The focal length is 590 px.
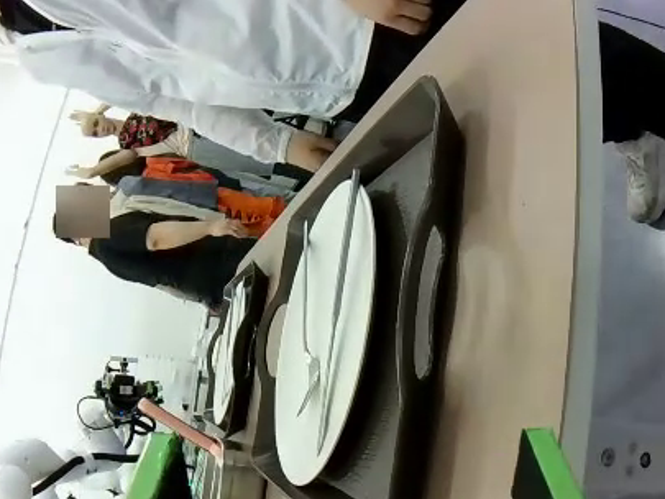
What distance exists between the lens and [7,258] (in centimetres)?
416.6

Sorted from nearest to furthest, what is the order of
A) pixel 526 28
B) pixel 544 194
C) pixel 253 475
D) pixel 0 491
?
pixel 544 194, pixel 526 28, pixel 253 475, pixel 0 491

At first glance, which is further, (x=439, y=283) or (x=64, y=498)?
(x=64, y=498)

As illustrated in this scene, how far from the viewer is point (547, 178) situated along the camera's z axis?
10.57 inches

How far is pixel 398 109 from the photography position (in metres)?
0.409

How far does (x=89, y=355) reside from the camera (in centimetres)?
425.3

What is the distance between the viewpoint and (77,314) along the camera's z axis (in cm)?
428.7

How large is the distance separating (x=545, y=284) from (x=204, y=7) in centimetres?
69.7

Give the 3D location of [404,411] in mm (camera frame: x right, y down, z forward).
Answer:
(38, 86, 309)

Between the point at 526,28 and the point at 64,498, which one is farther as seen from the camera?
the point at 64,498

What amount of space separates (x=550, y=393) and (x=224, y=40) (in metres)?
0.723

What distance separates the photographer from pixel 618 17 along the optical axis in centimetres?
150.3

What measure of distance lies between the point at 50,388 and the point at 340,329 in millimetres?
4329

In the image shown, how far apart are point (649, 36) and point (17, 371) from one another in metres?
4.445

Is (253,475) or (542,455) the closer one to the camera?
(542,455)

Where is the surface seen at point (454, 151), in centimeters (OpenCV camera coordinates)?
(7.5, -6.1, 36.0)

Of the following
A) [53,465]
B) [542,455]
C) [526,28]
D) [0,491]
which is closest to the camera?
[542,455]

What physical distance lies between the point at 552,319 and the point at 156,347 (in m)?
4.534

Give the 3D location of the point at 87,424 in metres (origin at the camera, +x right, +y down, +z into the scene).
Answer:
(-0.632, 0.437, 1.392)

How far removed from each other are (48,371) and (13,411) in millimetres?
419

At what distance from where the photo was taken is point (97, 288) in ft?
14.379

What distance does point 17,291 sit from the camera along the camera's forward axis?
4.142m

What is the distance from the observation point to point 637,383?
1.175 metres
